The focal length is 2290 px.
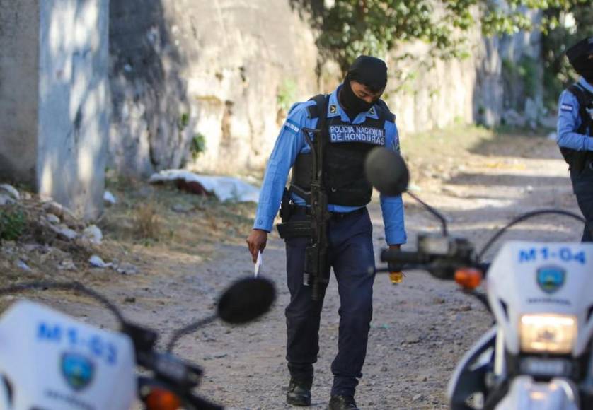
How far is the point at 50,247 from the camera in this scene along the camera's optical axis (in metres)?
19.5

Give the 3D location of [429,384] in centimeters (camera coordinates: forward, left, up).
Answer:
(1369, -80, -108)

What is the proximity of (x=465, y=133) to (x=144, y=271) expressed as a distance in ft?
115

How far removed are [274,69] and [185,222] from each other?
36.0 feet

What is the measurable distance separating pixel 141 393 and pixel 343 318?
5829 millimetres

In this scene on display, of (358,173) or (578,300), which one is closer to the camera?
(578,300)

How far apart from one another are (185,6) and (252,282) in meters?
25.1

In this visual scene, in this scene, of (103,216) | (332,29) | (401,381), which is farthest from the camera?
(332,29)

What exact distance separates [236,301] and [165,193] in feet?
70.3

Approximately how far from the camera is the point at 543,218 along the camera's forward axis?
2911 cm

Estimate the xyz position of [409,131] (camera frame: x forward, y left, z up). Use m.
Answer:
(48.12, -2.37, 1.55)

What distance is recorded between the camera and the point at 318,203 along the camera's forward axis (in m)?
11.6

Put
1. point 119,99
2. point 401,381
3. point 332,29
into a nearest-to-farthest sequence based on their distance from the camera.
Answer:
point 401,381, point 119,99, point 332,29

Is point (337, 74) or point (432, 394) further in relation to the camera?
point (337, 74)

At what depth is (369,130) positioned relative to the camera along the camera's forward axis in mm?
11789

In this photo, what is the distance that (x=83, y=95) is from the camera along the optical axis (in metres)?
22.5

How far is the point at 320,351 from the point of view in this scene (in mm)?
15680

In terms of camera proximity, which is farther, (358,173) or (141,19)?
(141,19)

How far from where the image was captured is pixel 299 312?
11.9 meters

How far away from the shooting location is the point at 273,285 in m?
6.48

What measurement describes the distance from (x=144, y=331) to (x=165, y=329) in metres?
10.7

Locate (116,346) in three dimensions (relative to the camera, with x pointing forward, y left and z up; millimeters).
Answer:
(5672, 446, -351)

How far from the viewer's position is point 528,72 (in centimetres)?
7181
